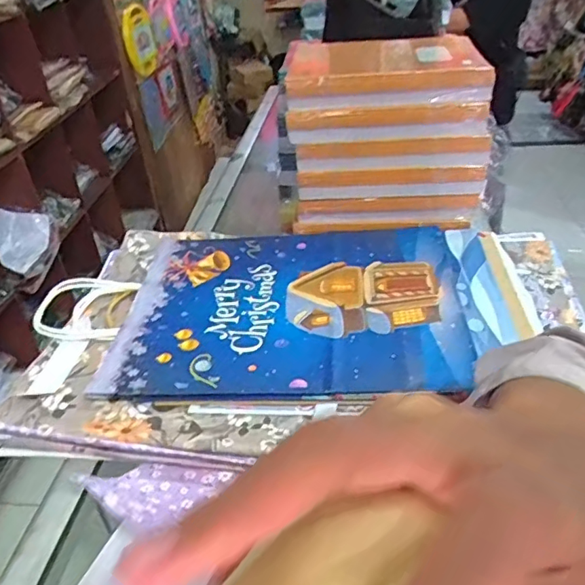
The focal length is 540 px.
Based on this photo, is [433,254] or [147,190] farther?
[147,190]

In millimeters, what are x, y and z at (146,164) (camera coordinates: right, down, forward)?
(-616, -539, 2291)

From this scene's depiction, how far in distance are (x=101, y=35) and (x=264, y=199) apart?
30.77 inches

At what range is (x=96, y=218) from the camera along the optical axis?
78.81 inches

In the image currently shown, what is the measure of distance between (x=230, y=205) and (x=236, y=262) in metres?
1.33

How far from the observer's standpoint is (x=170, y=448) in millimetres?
406

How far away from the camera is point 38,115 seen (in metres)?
1.49

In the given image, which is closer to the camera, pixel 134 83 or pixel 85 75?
pixel 85 75

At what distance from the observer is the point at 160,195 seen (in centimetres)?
241.7

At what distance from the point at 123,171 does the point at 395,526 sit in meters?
2.29

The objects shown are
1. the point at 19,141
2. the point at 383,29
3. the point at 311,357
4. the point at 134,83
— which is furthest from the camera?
the point at 134,83

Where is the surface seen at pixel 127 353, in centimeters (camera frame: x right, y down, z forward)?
(-15.0, 5.6, 49.6)

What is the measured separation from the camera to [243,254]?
624 mm

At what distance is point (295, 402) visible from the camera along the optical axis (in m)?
0.44

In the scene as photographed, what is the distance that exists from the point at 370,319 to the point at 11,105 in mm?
1429

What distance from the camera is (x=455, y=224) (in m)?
0.64

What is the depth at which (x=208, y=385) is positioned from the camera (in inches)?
17.88

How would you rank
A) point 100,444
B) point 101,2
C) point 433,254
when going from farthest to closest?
point 101,2 → point 433,254 → point 100,444

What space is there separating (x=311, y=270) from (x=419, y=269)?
0.383 feet

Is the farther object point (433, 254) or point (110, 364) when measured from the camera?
point (433, 254)

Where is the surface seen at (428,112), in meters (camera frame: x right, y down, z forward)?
(0.146, -0.193, 0.584)

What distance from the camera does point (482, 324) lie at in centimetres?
50.5

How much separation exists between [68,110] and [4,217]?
41.6 cm
